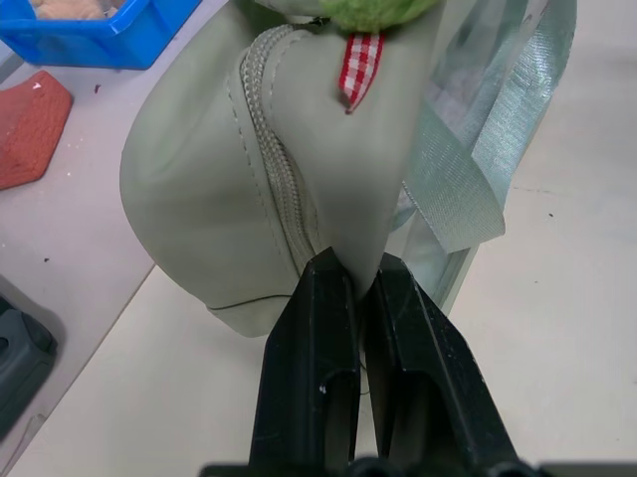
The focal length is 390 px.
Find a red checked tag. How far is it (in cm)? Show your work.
Pixel: (363, 52)
Edges: (349, 112), (367, 33)
Span in pixels = sqrt((367 - 349)**2 + (112 - 33)**2) = 81 px
Actual span ~ 1.5 cm
Distance = focal length * actual span / span in pixels = 390 * 1.5 / 81 = 7.2 cm
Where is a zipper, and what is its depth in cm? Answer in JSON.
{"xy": [291, 201], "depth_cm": 9.1}
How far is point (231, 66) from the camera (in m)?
0.088
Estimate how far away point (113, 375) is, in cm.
24.1
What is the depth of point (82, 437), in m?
0.226
